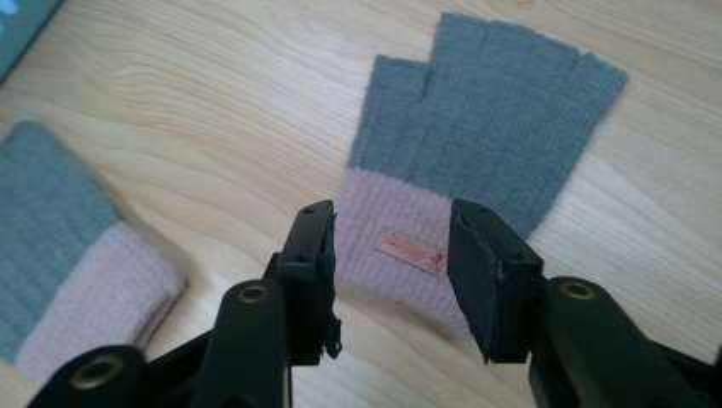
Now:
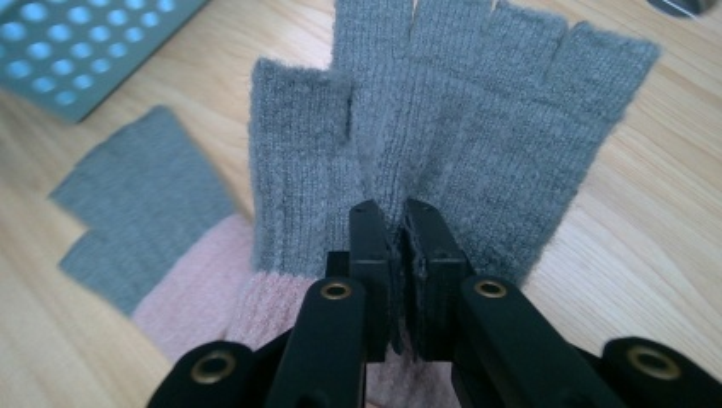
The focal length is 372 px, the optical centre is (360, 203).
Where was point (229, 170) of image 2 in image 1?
[112, 177]
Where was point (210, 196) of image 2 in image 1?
[89, 209]
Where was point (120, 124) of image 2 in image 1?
out of view
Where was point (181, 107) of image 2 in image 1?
[52, 119]
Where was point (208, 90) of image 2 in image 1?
[79, 94]
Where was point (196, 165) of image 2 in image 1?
[72, 179]
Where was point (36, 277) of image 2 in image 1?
out of view
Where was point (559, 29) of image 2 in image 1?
moved
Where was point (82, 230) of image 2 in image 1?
out of view
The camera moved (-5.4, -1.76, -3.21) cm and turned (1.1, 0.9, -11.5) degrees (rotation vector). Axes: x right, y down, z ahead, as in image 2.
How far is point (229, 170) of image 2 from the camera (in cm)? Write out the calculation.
In image 1: (112, 177)
Lens distortion: small
Without the rotation = (112, 177) rotated by (-1.1, -0.9, 11.5) degrees = (114, 134)
Shift in x = 114 - 229 = -115 px
Pixels from centre = 114 - 360 = -246 px
Depth = (focal length × move right - pixels from centre × move ahead) / shift = (372 × (-5.4) - (-246) × (-3.21)) / (-115) = (-2008.8 - 789.66) / (-115) = -2798.46 / (-115) = 24.3 cm
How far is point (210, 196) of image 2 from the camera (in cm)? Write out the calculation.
In image 1: (89, 209)
Lens distortion: small
Without the rotation = (89, 209) rotated by (-1.1, -0.9, 11.5) degrees = (84, 161)
Shift in x = 84 - 210 = -126 px
Pixels from centre = 84 - 360 = -276 px
Depth = (focal length × move right - pixels from centre × move ahead) / shift = (372 × (-5.4) - (-276) × (-3.21)) / (-126) = (-2008.8 - 885.96) / (-126) = -2894.76 / (-126) = 23.0 cm
